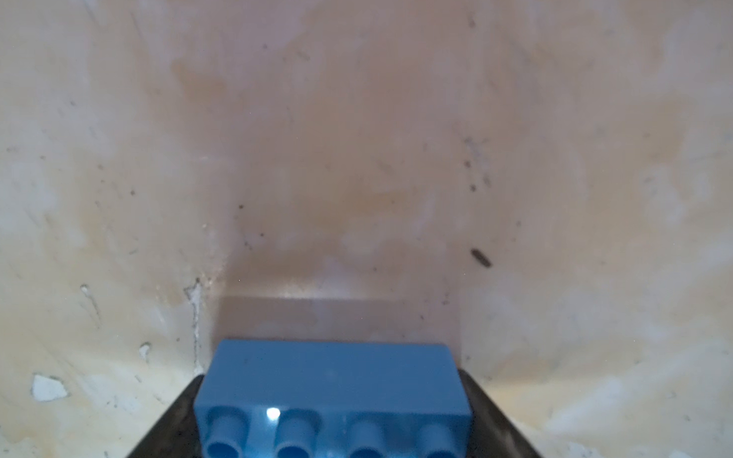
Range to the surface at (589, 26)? 0.066 meters
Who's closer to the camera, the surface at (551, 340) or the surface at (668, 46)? The surface at (668, 46)
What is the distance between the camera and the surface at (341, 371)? 0.087 meters
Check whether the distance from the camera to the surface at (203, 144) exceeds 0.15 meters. No
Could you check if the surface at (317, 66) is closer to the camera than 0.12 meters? Yes
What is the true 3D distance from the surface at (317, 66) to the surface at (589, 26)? 0.052 meters
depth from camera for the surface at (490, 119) 0.072 meters
